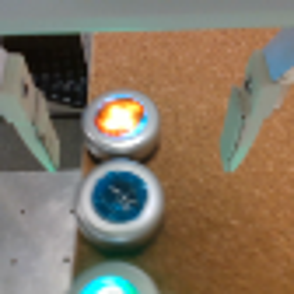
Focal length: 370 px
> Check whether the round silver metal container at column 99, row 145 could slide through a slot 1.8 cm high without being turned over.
no
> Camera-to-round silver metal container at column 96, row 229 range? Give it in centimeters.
It's 26.2 cm away.
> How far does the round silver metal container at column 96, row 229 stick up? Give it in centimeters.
Its top is 4.1 cm up.
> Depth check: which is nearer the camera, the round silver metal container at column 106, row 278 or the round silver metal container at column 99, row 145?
It's the round silver metal container at column 106, row 278.
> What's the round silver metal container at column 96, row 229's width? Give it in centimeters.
Close to 6.1 cm.
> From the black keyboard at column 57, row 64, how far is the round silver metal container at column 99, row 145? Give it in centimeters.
Looks like 170.7 cm.
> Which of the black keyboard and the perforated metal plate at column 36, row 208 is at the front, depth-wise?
The perforated metal plate sits closer.
